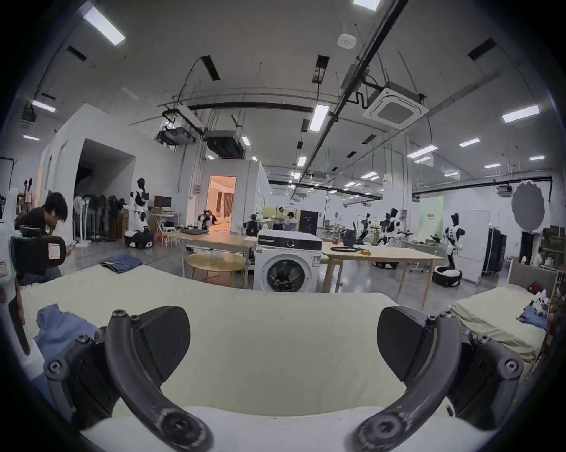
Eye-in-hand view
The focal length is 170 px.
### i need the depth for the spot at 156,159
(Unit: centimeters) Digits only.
422.0

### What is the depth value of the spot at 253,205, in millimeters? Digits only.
6419

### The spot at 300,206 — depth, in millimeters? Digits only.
8846

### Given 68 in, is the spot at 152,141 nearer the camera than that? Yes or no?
No.

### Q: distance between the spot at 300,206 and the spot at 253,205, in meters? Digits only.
3.205

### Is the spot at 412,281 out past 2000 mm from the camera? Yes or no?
Yes.

